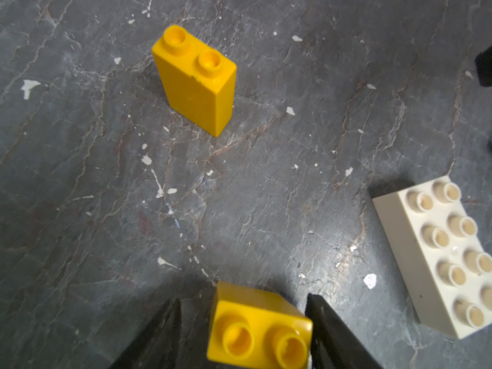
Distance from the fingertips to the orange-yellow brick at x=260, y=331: 0.030 m.
